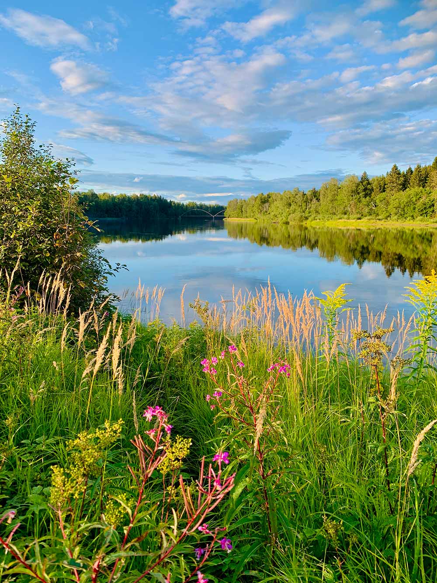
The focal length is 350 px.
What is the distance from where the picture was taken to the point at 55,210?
20.7 feet

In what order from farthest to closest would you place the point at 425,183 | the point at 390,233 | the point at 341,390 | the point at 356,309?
the point at 425,183
the point at 390,233
the point at 356,309
the point at 341,390

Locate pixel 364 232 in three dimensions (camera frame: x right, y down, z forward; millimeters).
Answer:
(21902, -8866, 52438)

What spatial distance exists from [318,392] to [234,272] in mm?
17797

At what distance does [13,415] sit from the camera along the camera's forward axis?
274 cm

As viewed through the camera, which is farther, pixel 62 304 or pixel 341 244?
pixel 341 244

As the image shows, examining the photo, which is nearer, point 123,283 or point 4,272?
point 4,272

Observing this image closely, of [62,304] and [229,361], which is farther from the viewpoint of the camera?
[62,304]

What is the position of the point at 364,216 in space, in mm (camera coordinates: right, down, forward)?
(28618, -14716, 68312)

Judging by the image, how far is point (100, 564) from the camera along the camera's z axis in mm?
1078

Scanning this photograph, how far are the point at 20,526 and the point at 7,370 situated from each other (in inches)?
72.5

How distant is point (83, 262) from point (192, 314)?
17.5 ft

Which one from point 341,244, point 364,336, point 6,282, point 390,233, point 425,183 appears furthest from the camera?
point 425,183

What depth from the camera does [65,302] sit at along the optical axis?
6512 millimetres

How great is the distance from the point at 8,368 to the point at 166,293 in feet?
39.5

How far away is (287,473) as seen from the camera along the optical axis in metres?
2.52

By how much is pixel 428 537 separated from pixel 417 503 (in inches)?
11.1

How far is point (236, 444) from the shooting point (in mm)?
2395

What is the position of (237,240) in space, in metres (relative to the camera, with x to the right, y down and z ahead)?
(2.70, -7.04, 48.47)

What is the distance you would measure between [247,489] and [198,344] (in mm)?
4028

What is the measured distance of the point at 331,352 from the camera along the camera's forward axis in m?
3.73

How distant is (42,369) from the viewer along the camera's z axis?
368 centimetres

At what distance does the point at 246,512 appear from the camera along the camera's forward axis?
254 centimetres
